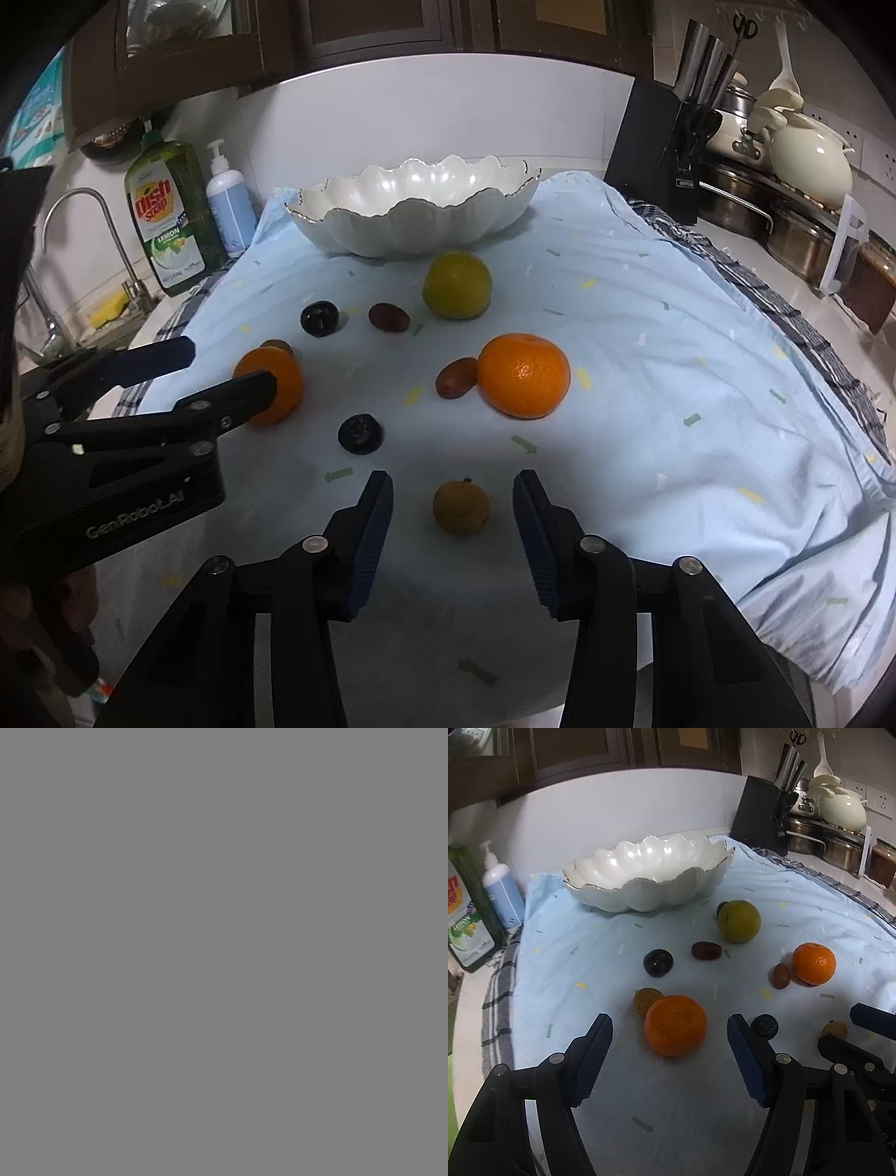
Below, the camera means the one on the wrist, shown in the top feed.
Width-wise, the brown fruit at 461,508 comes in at 0.02 m.
